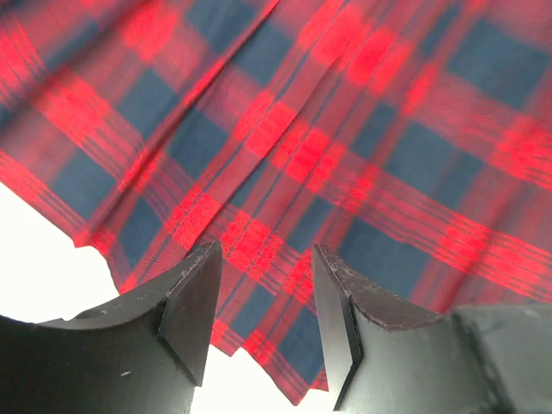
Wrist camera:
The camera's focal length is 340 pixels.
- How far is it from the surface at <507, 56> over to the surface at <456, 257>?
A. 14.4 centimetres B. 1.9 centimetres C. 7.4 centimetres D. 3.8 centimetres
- A
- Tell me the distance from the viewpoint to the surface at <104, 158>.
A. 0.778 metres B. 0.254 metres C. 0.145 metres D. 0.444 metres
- B
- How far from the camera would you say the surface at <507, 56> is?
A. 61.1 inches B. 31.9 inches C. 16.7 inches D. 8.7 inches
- D
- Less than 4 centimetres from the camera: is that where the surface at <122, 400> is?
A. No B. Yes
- A
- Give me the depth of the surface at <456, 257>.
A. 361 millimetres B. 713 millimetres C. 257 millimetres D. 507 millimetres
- C
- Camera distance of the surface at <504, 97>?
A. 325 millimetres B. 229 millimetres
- B
